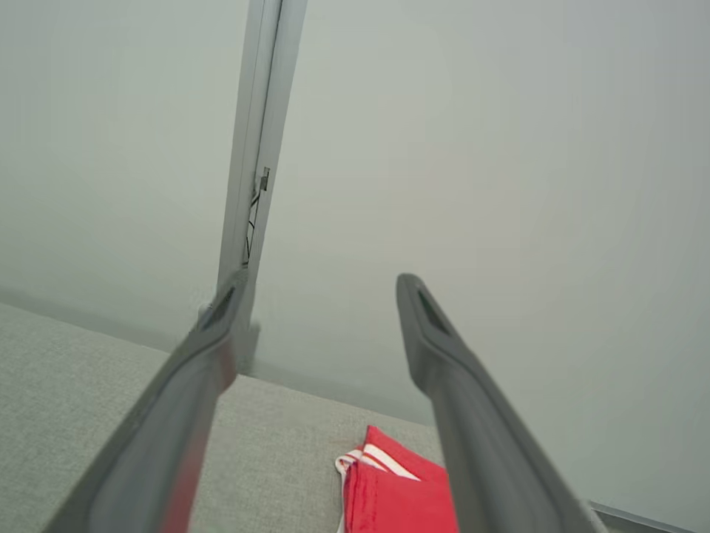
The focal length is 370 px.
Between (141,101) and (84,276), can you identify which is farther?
(84,276)

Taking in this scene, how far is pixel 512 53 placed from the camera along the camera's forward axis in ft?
1.362

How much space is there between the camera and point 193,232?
536 millimetres

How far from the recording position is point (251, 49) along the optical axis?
42.9 centimetres

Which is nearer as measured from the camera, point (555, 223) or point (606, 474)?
point (555, 223)

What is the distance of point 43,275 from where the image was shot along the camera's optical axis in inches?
23.02

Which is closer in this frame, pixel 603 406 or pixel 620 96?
pixel 620 96

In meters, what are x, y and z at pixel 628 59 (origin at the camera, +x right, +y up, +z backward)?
(0.306, 0.232, -0.410)

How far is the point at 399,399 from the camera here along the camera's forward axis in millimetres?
656

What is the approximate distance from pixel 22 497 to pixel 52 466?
0.074 feet

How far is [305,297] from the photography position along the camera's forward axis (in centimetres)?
57.9

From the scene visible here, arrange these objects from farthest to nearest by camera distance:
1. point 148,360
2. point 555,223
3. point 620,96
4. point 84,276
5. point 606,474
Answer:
point 606,474 → point 84,276 → point 555,223 → point 620,96 → point 148,360

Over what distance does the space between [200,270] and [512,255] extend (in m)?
0.474

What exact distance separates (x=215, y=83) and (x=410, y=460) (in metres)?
0.479

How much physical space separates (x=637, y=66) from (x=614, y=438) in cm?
59.3

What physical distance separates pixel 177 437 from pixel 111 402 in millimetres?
278

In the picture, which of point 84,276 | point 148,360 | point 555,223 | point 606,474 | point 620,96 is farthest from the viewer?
point 606,474

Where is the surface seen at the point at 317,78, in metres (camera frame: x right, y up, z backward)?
(-0.047, 0.232, -0.437)

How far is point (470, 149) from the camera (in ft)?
1.520

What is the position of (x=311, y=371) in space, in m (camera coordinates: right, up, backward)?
(-0.079, -0.188, -0.645)

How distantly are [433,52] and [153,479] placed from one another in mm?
477

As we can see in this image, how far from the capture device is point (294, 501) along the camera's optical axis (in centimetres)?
25.2

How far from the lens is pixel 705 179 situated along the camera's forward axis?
458mm
